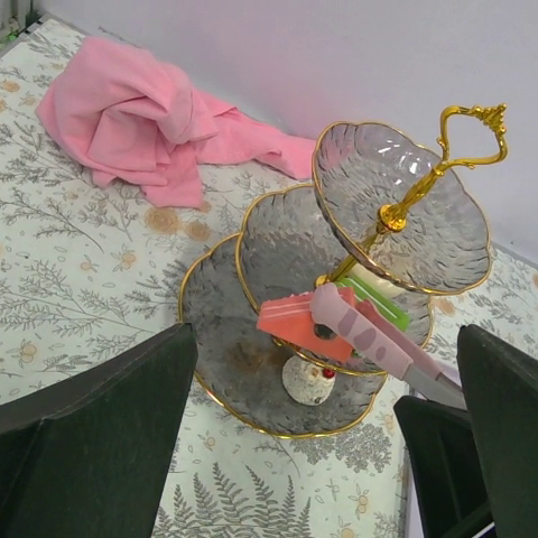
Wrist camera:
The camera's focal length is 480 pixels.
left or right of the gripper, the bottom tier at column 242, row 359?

left

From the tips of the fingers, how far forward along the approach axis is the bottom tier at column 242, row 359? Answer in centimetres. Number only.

17

